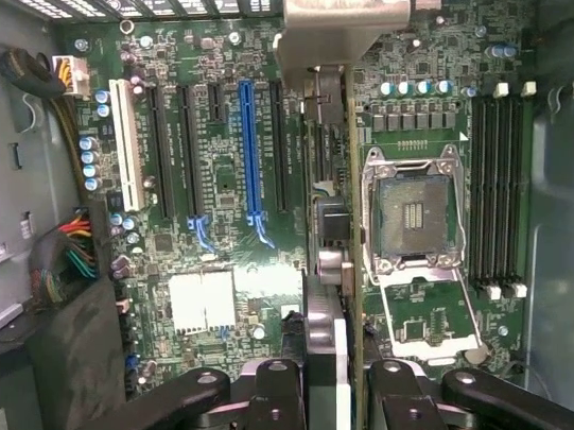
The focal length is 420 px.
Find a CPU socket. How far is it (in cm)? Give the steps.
Position in the image: (411, 196)
Edge pixels: (411, 159), (415, 277)
Size in pixels = √((415 − 411)² + (277 − 159)²) = 118 px
Physical size ≈ 8.5 cm
Depth = focal length × physical size / size in pixels = 420 × 8.5 / 118 = 30.3 cm
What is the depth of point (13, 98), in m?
0.224
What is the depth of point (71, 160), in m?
0.279
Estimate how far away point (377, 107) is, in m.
0.291
